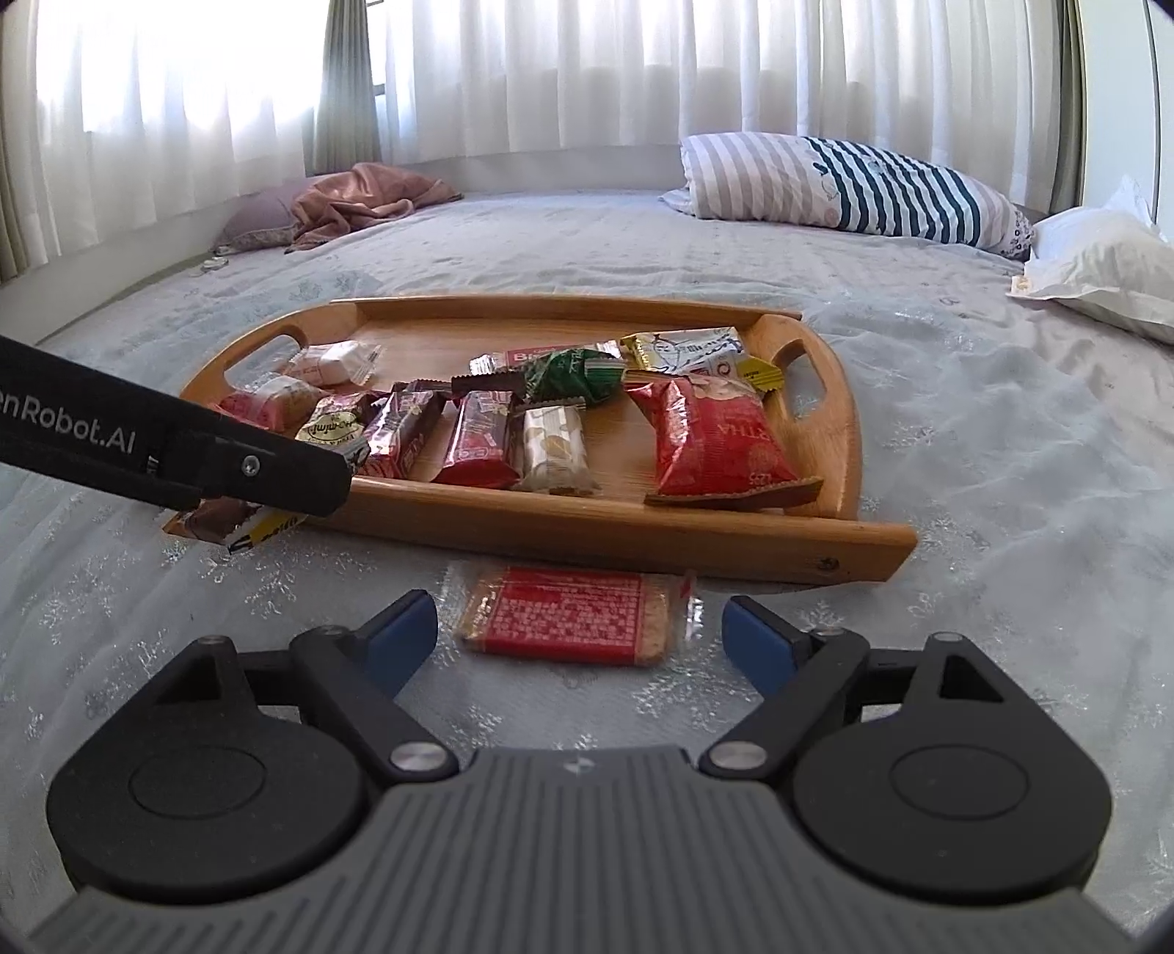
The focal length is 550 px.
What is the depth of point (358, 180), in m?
1.215
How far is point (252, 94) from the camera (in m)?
1.004
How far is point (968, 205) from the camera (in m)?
0.925
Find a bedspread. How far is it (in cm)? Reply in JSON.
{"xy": [991, 456], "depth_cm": 22.7}
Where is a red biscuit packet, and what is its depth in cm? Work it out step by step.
Location: (573, 613)
Edges: (465, 610), (674, 623)
Span in pixels = sqrt((674 - 465)**2 + (623 - 610)**2) = 209 px
Actual span ~ 6.4 cm
Distance from the camera = focal length * actual span / span in pixels = 550 * 6.4 / 209 = 16.8 cm
